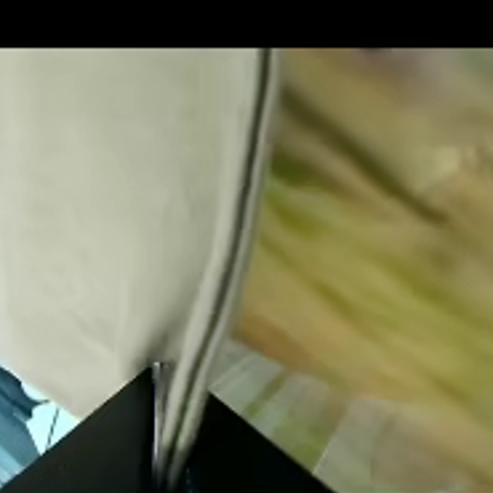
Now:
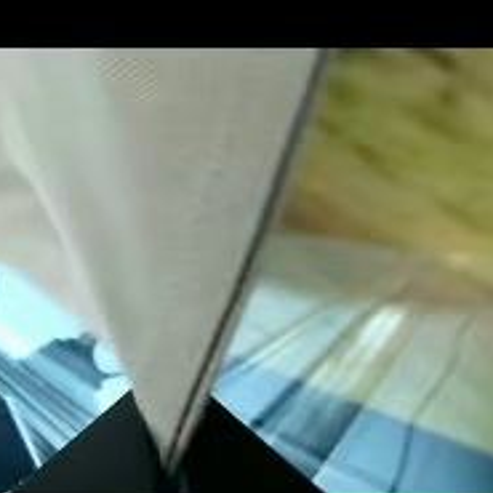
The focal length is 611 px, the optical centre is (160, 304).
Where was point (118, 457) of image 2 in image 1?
on the gripper
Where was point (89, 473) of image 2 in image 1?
on the gripper
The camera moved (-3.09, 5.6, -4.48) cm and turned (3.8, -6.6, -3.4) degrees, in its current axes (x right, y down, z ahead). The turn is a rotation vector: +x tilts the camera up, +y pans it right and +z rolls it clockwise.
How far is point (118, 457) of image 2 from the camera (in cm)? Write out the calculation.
Match in image 1: it moves with the camera, so can't triangulate
Depth: about 13.6 cm
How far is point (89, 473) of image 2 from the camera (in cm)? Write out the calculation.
Match in image 1: it moves with the camera, so can't triangulate
Depth: about 13.1 cm
